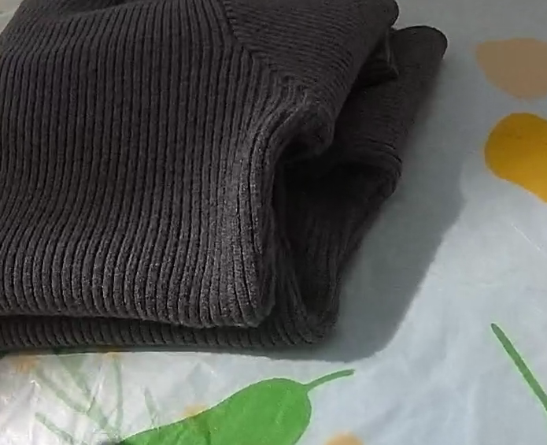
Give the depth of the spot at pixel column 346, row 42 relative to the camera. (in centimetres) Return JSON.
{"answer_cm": 23.9}
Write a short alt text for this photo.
A folded dark grey ribbed knit garment lies on a pale, colourfully printed surface.
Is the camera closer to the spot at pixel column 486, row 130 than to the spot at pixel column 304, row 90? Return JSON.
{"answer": false}
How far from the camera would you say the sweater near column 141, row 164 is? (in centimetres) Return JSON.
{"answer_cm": 22.4}
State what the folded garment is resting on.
The folded garment is on a pale sheet with a colourful printed pattern.
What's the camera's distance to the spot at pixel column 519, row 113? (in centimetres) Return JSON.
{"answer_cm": 27.2}
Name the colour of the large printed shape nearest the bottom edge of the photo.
Green
